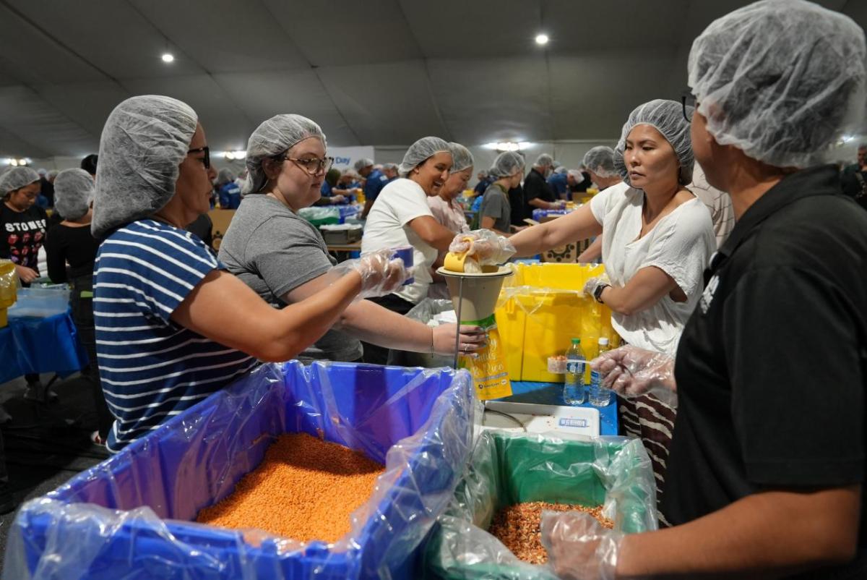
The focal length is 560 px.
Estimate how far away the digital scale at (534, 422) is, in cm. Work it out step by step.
Edges: (483, 416), (600, 424)
Physical size ≈ 39.5 cm
Size in pixels = sqrt((600 - 483)^2 + (424 - 416)^2) = 117 px
Distance from the camera = focal length * physical size / size in pixels = 560 * 39.5 / 117 = 189.1 cm
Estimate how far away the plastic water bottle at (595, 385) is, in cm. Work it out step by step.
Edges: (600, 337), (599, 407)
Physical size ≈ 25.3 cm
Size in pixels = sqrt((600 - 599)^2 + (407 - 337)^2) = 70 px
Distance from the camera = focal length * physical size / size in pixels = 560 * 25.3 / 70 = 202.4 cm
